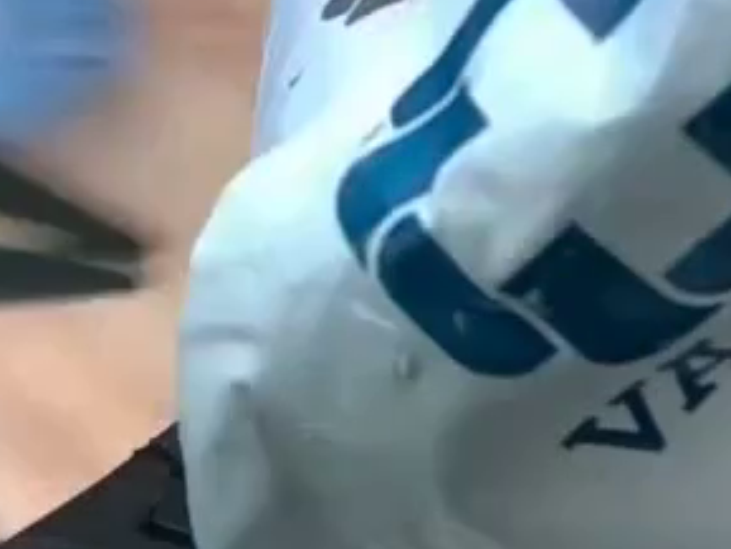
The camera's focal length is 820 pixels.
Question: What is the depth value of the pouch seen at (595, 223)? Answer in a sentence.
Answer: The image puts the pouch seen at (595, 223) at a depth of 5.6 cm.

Question: What's the range from the camera to the surface at (545, 535)? Answer in a sentence.
Answer: The depth of the surface at (545, 535) is 6.4 cm.

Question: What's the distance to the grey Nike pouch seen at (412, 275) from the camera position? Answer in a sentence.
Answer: I don't see a grey Nike pouch.

Question: closest to cam between the surface at (44, 441) and the surface at (188, 213)? Answer in a sentence.
Answer: Of the surface at (44, 441) and the surface at (188, 213), the camera is closer to the surface at (188, 213).

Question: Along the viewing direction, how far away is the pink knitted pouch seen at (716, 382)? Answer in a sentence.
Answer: I don't see any pink knitted pouch in this image.

